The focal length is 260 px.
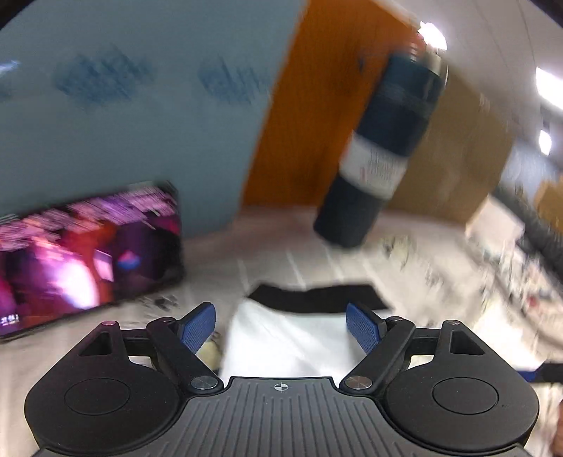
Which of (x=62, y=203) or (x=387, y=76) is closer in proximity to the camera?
(x=62, y=203)

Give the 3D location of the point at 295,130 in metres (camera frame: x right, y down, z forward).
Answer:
(0.012, -0.109, 0.239)

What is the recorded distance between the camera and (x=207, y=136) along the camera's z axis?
0.153 meters

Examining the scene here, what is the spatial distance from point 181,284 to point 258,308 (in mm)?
52

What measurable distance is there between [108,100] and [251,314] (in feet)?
0.480

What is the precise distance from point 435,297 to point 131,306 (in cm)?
26.2

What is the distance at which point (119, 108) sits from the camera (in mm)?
101

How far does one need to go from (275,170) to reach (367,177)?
3.65 inches

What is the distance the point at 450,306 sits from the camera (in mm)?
226

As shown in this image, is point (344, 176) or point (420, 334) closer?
point (420, 334)

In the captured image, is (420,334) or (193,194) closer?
(420,334)

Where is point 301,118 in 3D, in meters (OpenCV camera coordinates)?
(0.017, -0.119, 0.232)

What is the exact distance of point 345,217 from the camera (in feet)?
0.783

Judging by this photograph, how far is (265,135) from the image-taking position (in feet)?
0.764

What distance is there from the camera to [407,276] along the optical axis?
0.804 feet

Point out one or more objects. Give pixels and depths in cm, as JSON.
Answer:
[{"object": "blue panel", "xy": [140, 105], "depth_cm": 10.9}, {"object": "dark blue flask", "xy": [379, 151], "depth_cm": 20.1}, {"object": "black collar", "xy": [316, 297], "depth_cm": 18.6}, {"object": "lit screen", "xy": [84, 253], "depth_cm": 10.7}, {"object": "orange box", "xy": [316, 105], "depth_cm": 22.8}, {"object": "white sweatshirt", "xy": [289, 351], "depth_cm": 14.4}]

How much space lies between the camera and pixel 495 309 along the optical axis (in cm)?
24.8

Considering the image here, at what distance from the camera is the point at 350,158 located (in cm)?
21.5
